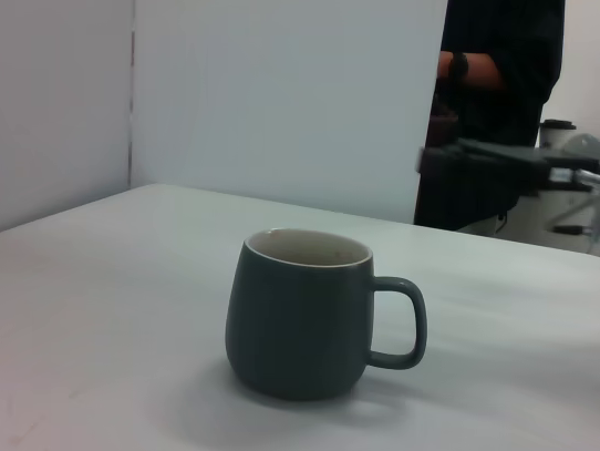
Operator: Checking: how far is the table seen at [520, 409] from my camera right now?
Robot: I'd estimate 428 mm.
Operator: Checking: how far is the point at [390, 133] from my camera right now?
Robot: I'd estimate 865 mm.
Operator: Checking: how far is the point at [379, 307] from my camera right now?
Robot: I'd estimate 573 mm.
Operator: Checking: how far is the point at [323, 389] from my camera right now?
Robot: I'd estimate 408 mm.
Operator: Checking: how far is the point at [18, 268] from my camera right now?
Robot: I'd estimate 586 mm.
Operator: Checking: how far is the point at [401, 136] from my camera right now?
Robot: I'd estimate 864 mm.
